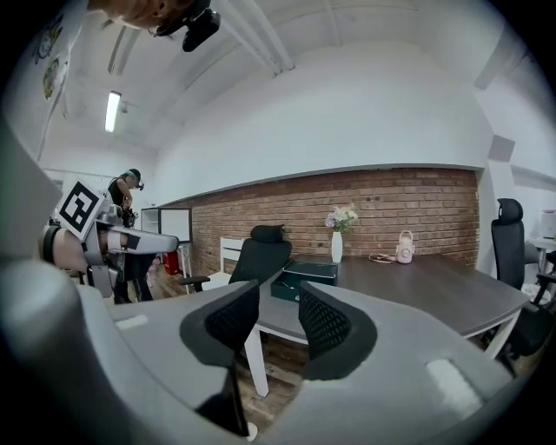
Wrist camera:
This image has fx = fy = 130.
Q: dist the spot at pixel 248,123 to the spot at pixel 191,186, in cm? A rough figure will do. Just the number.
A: 117
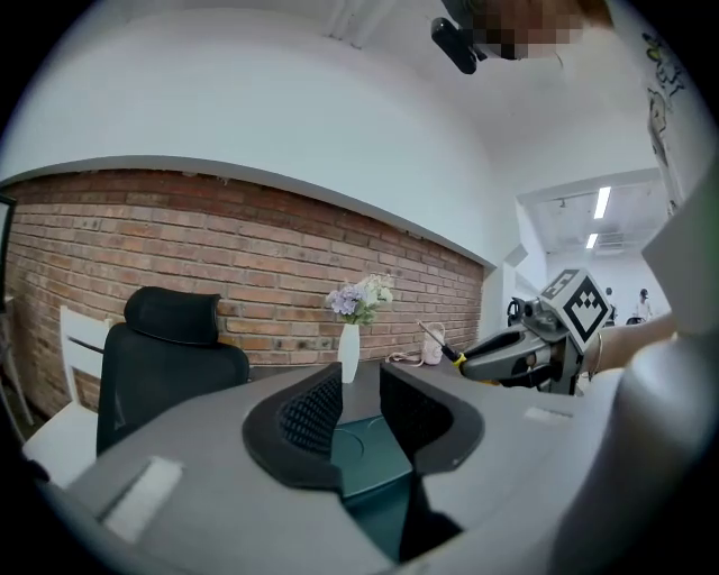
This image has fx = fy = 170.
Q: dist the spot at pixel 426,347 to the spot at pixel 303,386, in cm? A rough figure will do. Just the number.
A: 80
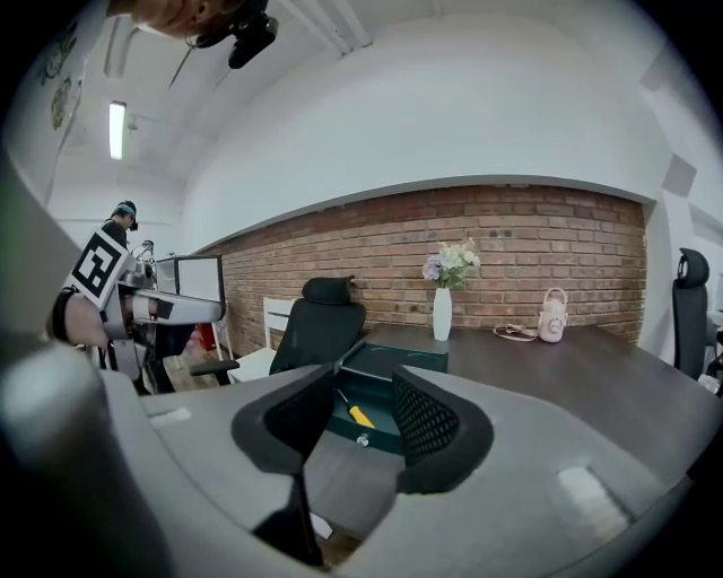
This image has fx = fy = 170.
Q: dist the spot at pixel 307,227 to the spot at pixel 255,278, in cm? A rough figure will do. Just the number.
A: 72
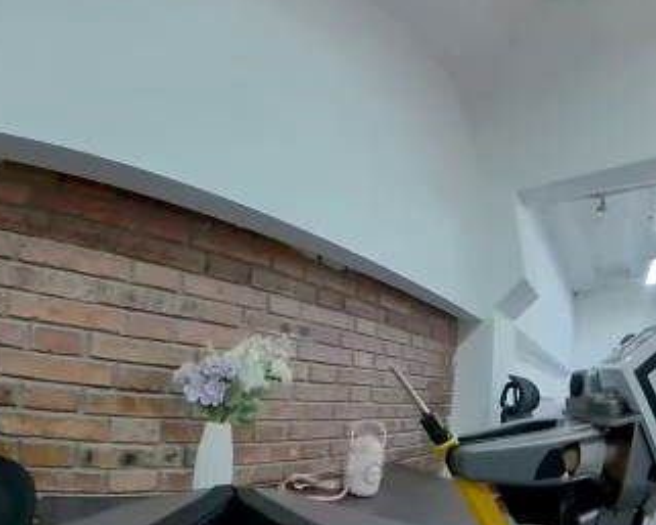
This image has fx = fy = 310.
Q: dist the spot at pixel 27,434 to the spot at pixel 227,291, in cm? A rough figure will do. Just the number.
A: 54
